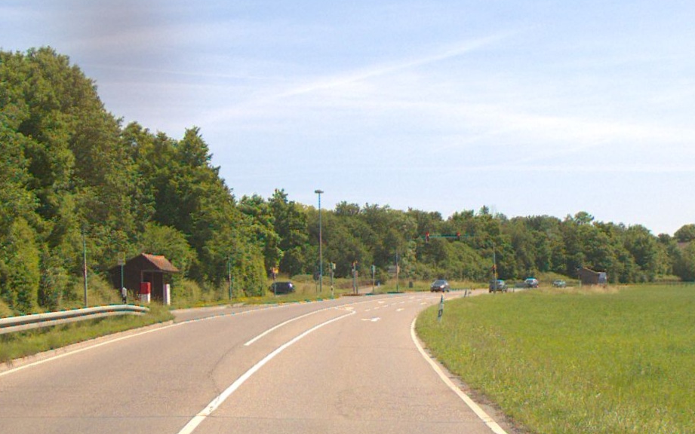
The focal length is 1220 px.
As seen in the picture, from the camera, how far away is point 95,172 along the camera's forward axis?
67405 millimetres

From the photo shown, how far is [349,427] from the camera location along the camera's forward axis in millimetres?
13038

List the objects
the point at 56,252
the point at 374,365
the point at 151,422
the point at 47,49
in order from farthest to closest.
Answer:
1. the point at 47,49
2. the point at 56,252
3. the point at 374,365
4. the point at 151,422

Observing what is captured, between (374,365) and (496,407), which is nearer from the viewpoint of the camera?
(496,407)

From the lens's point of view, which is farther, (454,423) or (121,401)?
(121,401)

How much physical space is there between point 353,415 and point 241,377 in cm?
559

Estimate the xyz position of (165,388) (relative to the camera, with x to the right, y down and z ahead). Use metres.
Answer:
(-2.72, 2.44, 18.05)

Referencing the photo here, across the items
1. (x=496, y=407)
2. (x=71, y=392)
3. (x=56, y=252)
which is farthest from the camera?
(x=56, y=252)

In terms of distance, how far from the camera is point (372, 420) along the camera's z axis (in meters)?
13.9

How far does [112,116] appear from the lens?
227 feet

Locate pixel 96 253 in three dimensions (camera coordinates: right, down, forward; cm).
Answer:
(-1249, 174, 6041)

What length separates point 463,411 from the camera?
15.3 metres

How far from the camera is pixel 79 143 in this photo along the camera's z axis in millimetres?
68470

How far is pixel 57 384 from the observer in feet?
60.6

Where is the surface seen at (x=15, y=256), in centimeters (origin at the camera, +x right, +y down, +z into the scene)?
(-1312, 149, 4807)

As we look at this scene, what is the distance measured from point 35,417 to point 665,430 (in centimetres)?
703

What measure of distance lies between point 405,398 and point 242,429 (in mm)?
4537

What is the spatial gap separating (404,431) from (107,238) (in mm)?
56461

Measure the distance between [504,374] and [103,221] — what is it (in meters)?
53.2

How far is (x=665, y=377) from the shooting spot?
18459mm

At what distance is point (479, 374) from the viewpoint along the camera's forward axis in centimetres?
1972

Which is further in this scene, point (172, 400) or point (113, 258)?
point (113, 258)

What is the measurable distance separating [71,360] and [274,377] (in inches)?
241
